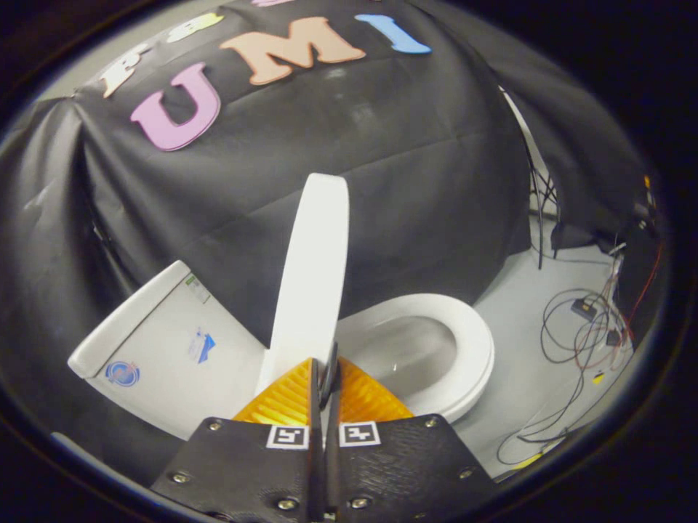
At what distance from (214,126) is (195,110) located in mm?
104

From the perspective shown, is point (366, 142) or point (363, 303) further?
point (363, 303)

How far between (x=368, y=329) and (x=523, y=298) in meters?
0.757

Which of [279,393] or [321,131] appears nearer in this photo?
[279,393]

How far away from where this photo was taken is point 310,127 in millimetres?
541

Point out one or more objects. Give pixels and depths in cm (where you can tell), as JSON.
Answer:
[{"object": "white tank", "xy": [163, 342], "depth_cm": 25.7}, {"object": "pale floor", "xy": [520, 378]}, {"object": "white toilet lid", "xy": [313, 269]}, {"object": "white seat ring", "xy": [474, 355]}]

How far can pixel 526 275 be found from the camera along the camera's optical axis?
86.0 centimetres

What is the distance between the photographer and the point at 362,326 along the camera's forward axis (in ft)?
1.454

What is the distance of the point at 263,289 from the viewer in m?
0.716

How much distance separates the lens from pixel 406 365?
0.440 m

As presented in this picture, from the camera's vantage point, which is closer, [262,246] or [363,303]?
[262,246]

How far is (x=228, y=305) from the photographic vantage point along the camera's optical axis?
727 millimetres

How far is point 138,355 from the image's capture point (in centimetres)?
19.8

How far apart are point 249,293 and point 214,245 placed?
21.2 centimetres

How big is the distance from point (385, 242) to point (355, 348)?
0.371m

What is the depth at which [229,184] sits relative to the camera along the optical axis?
0.574m

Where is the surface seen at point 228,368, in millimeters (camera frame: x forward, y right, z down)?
(367, -224, 234)

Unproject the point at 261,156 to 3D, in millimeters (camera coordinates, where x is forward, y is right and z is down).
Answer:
(556, -228, -331)
